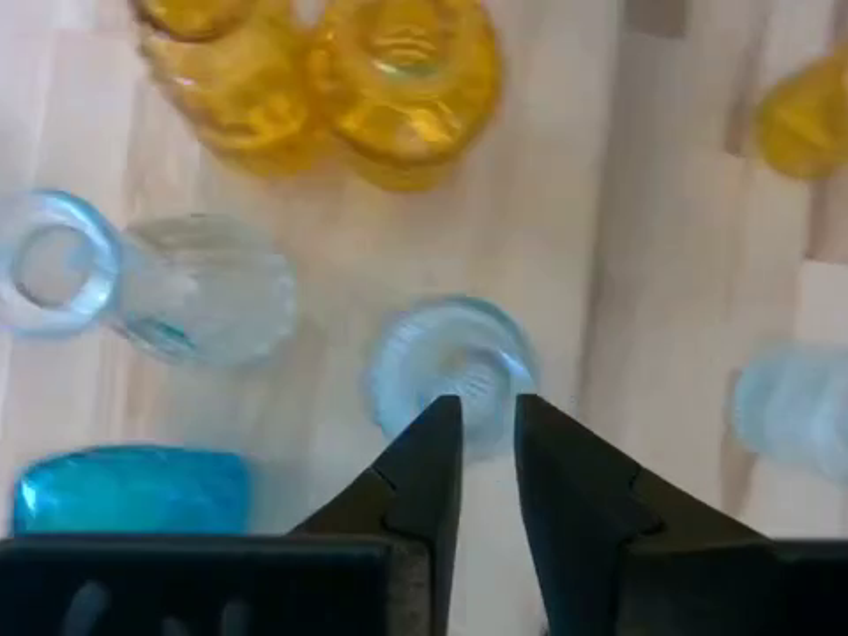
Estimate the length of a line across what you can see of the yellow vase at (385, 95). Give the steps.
Physical size ≈ 6.5 cm
Endpoints: (315, 95), (497, 95)
Apparent size = 497 − 315 = 182 px
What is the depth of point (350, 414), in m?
0.28
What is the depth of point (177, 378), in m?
0.27
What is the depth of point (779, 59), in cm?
34.0
